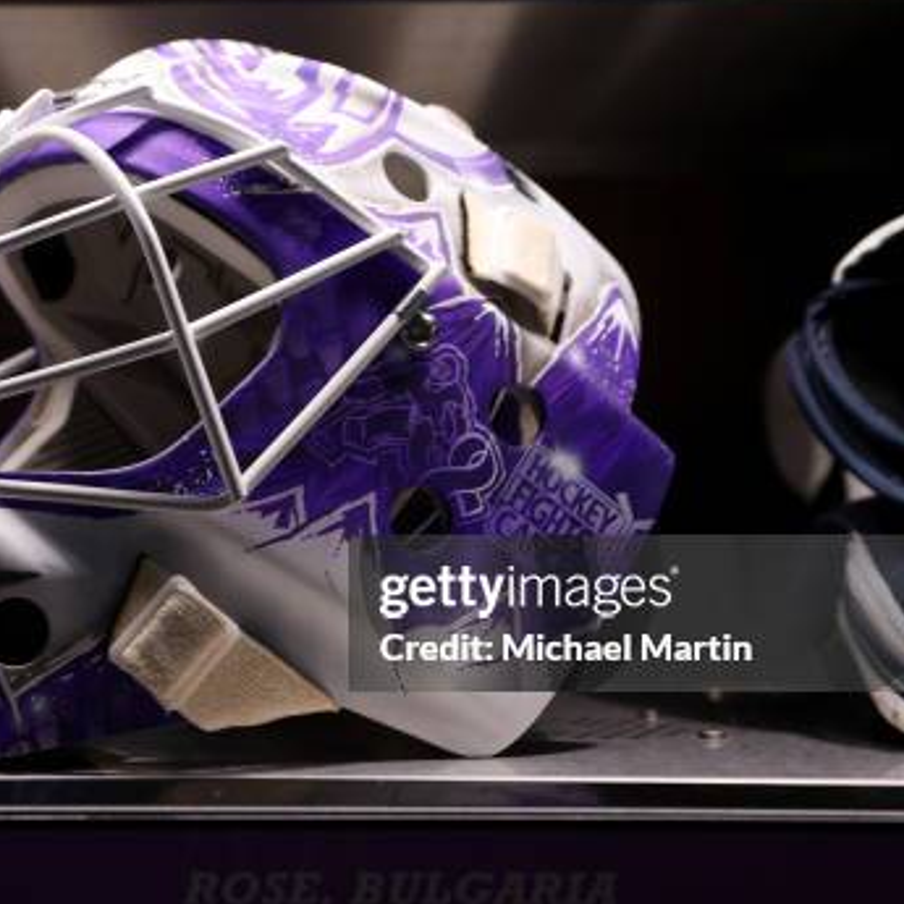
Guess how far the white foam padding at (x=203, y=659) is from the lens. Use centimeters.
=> Maybe 64.4cm.
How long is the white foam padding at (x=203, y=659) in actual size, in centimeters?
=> It comes to about 7.5cm.
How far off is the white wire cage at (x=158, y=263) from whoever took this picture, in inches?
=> Somewhere near 24.1in.
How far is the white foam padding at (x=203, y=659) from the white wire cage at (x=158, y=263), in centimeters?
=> Somewhere around 12.9cm.
